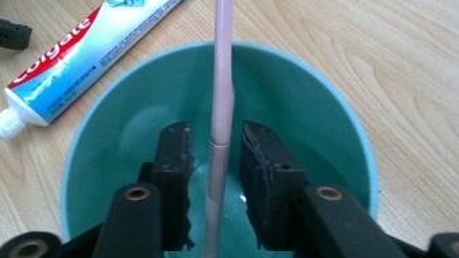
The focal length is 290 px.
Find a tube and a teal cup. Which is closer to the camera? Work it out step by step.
Tube: pixel (68, 69), depth: about 20.6 cm
Teal cup: pixel (288, 99), depth: about 10.5 cm
Compare the depths: 10.5 < 20.6
Closer to the camera: teal cup
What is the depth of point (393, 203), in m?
0.159
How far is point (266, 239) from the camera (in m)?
0.077
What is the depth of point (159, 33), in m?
0.242
